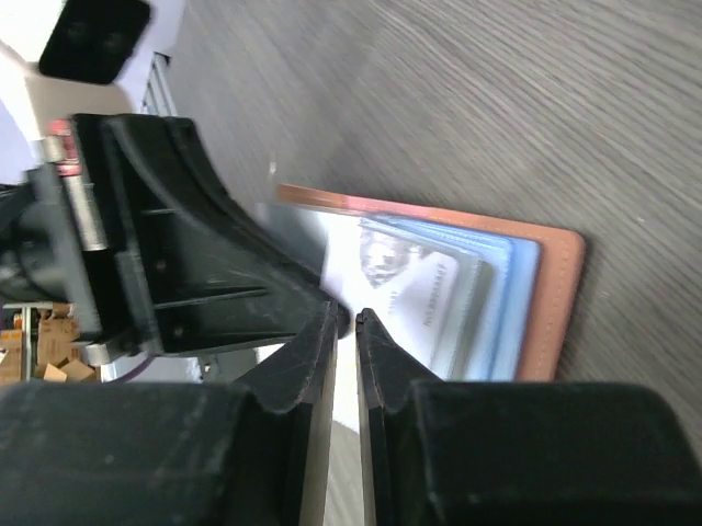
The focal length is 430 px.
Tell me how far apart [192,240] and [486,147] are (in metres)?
0.12

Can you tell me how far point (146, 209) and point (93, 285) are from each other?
36 mm

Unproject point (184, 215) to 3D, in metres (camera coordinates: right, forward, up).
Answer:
(-0.065, 0.166, 0.018)

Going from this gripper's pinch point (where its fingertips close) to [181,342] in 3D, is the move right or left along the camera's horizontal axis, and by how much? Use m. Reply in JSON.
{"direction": "left", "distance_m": 0.071}

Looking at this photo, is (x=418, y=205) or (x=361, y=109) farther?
(x=361, y=109)

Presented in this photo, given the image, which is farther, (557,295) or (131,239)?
(131,239)

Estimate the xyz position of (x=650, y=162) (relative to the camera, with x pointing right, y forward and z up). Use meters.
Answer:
(0.083, 0.119, 0.028)

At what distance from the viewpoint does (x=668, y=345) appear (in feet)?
0.38

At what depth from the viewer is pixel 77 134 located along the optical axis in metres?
0.15

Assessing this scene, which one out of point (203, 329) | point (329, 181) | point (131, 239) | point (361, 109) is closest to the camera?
point (131, 239)

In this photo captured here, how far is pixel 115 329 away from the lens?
0.572 feet

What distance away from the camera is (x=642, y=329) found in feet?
0.39

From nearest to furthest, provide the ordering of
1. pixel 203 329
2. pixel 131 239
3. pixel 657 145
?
pixel 657 145 < pixel 131 239 < pixel 203 329

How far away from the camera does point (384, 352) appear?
98 millimetres

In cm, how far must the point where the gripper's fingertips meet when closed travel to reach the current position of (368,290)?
2.8

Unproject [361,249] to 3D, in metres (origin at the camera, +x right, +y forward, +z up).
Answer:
(0.004, 0.174, 0.005)

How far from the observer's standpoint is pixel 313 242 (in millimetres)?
190

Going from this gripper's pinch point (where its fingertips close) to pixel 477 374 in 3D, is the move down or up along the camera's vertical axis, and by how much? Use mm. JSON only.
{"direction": "down", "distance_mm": 21}

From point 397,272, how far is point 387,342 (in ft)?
0.21

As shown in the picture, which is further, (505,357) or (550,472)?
(505,357)

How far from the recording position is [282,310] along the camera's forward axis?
0.592 feet

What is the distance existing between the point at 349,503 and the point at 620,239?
18.2 centimetres

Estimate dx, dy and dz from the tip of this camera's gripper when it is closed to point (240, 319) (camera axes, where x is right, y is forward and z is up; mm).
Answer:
(-45, 35, -7)

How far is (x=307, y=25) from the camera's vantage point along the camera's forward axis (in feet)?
0.87

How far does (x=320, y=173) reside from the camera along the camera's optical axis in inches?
9.82

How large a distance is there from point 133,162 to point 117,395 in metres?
0.15

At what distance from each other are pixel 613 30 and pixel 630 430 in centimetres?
13.8
